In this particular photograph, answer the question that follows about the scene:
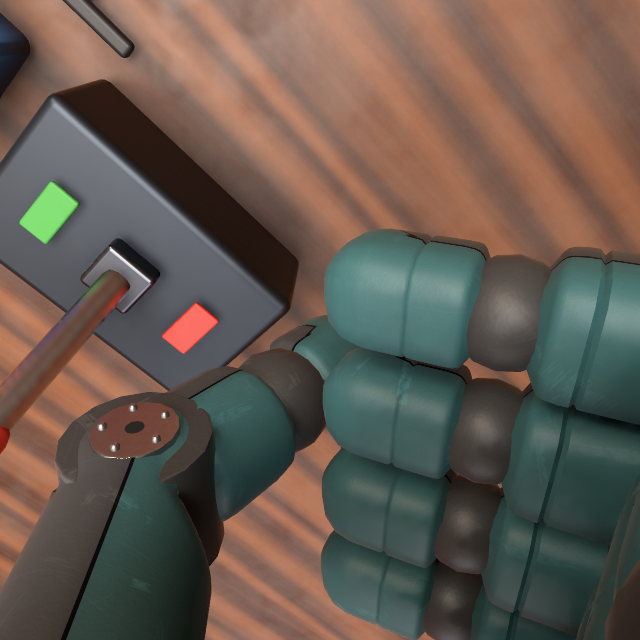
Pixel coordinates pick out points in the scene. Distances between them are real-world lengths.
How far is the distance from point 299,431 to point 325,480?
0.045ft

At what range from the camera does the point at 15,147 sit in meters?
0.275

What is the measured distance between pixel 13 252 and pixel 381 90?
222mm

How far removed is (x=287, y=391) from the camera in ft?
0.459

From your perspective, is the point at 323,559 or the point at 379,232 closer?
the point at 379,232

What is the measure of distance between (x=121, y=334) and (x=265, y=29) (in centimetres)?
18.9

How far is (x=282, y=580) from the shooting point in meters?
0.535

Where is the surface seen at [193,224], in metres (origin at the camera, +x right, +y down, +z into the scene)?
(-0.066, -0.050, 0.291)

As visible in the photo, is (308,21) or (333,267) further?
(308,21)

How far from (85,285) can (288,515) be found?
289 millimetres

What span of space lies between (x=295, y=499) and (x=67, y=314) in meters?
0.281

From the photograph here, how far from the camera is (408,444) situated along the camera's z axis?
11.8 centimetres

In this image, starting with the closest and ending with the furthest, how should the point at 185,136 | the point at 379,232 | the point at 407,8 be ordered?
the point at 379,232, the point at 407,8, the point at 185,136

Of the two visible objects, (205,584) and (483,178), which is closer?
(205,584)

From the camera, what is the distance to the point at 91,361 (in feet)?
1.379

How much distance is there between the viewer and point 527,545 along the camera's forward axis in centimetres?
11.7

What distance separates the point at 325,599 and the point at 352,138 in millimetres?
436

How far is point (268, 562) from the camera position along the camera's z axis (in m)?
0.523

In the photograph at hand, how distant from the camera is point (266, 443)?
0.422 feet

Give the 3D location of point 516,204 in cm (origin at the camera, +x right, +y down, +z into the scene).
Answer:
(12.2, -7.2, 34.8)

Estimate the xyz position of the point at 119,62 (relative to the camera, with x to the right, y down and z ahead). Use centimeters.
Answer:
(-11.4, -14.6, 31.8)

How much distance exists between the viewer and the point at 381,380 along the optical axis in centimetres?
11.9

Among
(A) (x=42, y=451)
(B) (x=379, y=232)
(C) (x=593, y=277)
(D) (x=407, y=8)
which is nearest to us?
(C) (x=593, y=277)
